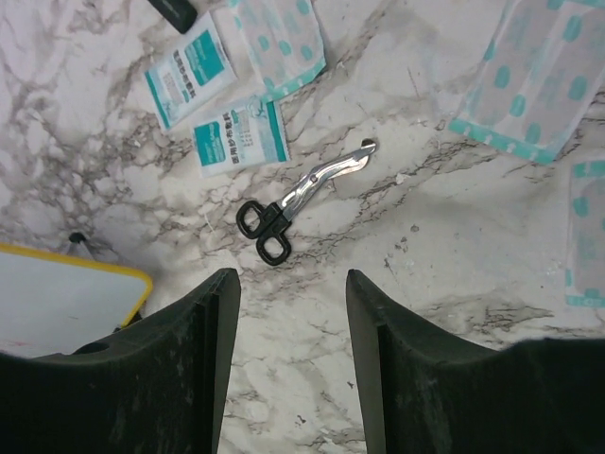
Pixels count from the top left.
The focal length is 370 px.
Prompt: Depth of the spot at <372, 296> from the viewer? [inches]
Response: 4.3 in.

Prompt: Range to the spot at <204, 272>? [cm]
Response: 38.5 cm.

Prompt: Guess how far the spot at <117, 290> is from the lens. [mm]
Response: 385 mm.

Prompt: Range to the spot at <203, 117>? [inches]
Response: 13.1 in.

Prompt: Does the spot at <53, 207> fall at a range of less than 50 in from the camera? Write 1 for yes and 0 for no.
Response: 1

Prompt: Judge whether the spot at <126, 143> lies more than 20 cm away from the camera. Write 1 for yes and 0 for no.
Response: 1

